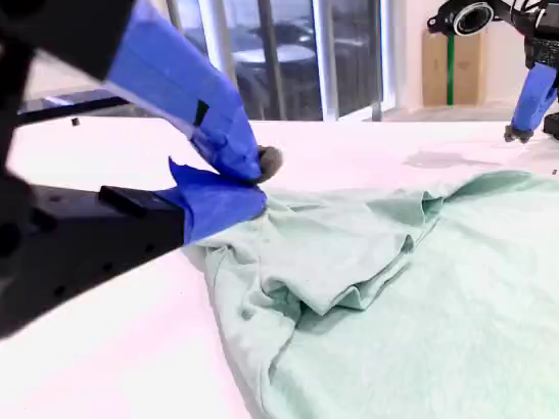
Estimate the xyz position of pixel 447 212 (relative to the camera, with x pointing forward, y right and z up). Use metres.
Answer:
(0.210, 0.082, -0.001)

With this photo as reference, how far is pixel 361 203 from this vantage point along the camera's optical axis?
22.7cm

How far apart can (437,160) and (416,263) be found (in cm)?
14.1

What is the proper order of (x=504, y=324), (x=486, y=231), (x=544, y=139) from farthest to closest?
1. (x=544, y=139)
2. (x=486, y=231)
3. (x=504, y=324)

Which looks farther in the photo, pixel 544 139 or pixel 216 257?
pixel 544 139

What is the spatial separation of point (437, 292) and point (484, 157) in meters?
0.165

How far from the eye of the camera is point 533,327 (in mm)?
132

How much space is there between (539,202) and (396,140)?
16.2 centimetres

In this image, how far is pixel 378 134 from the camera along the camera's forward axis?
1.244ft

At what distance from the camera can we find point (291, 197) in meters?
0.241

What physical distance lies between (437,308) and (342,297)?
32 mm

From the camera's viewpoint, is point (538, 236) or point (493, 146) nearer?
point (538, 236)

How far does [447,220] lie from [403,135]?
18.0 centimetres

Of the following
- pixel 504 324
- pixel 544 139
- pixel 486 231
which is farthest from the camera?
pixel 544 139

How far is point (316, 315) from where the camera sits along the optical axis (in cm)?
15.3

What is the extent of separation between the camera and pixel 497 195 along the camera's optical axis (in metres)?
0.219

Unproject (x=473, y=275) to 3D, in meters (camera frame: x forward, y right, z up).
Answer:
(0.160, 0.072, -0.027)

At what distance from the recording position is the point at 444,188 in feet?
0.728

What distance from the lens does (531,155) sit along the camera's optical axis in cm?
27.0

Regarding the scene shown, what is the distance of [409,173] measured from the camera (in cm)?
27.5

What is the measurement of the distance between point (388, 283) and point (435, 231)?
0.047 metres

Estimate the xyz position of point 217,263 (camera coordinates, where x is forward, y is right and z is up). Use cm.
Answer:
(18.6, -2.6, -2.4)

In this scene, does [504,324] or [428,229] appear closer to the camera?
[504,324]
